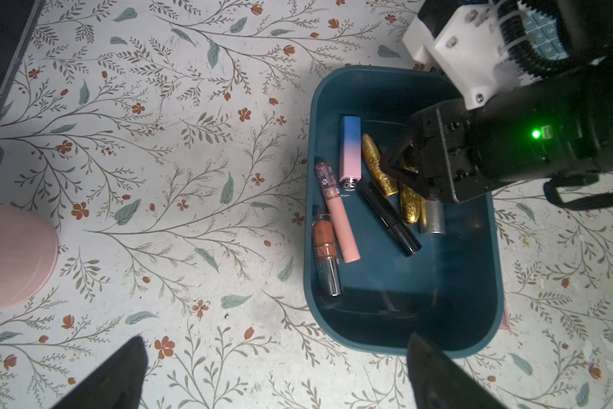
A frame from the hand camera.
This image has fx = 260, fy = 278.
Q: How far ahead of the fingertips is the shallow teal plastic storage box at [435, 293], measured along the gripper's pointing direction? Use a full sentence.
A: To be level with the shallow teal plastic storage box at [435, 293], the gripper must still advance 0.140 m.
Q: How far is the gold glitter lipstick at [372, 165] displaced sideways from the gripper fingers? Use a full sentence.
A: Centering the tool tip on the gold glitter lipstick at [372, 165] calls for a sideways translation of 0.108 m right.
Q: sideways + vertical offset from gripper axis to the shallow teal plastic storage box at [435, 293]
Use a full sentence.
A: It's 0.167 m right and 0.117 m down in the gripper's frame.
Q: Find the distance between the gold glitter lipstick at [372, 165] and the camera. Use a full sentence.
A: The z-distance from the camera to the gold glitter lipstick at [372, 165] is 0.290 m.
